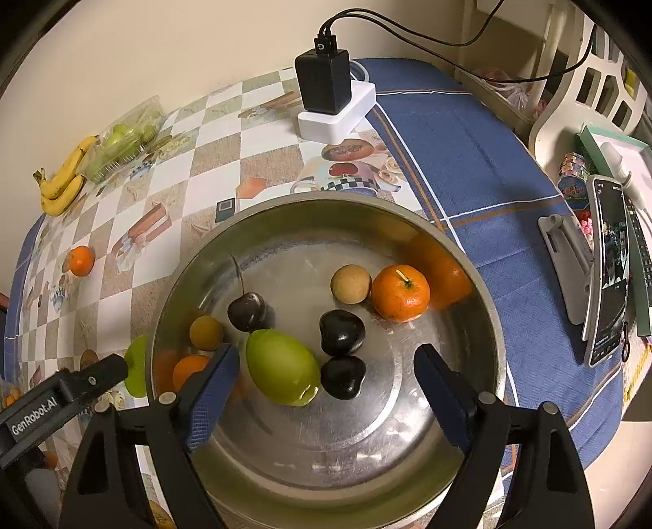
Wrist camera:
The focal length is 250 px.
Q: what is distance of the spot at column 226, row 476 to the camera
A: Approximately 0.120 m.
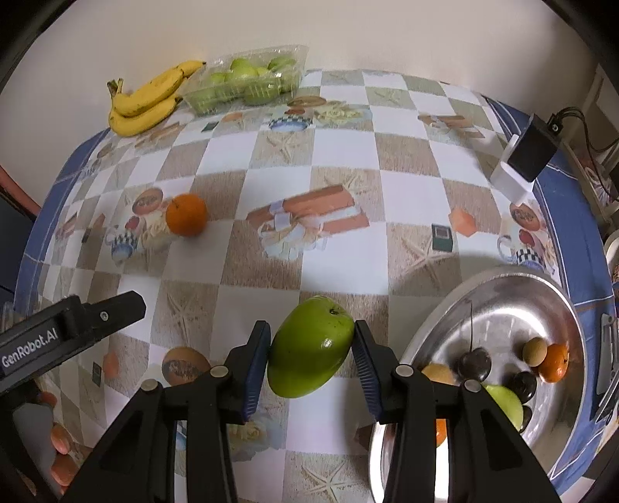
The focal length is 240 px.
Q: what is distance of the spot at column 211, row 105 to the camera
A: Approximately 0.275 m.
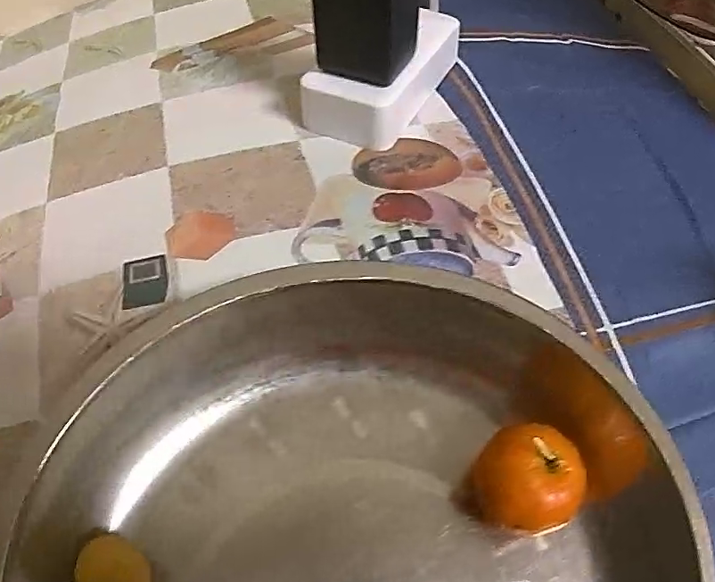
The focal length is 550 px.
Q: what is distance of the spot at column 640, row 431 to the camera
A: Approximately 0.161 m.
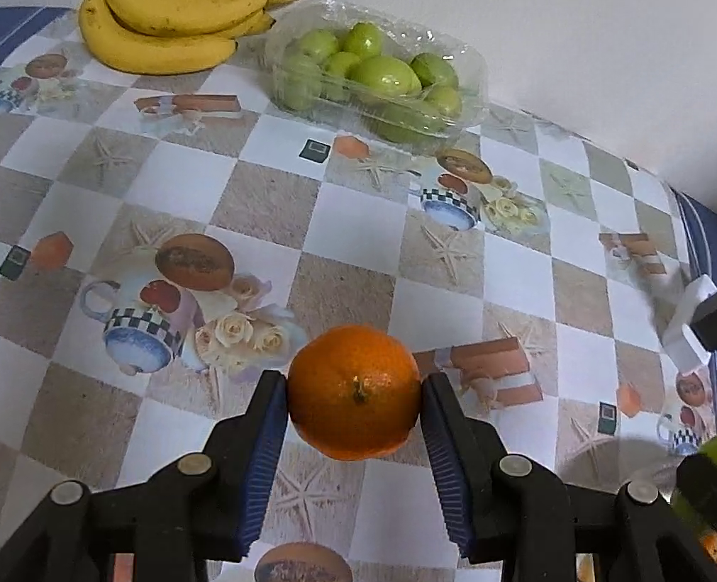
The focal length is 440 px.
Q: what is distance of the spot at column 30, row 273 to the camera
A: Approximately 0.232 m.
